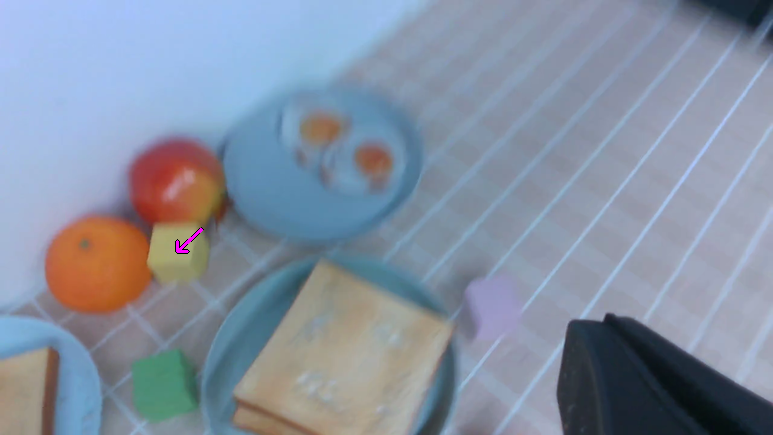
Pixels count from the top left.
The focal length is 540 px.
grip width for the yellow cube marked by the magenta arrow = 5 centimeters
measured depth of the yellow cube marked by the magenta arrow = 44 centimeters
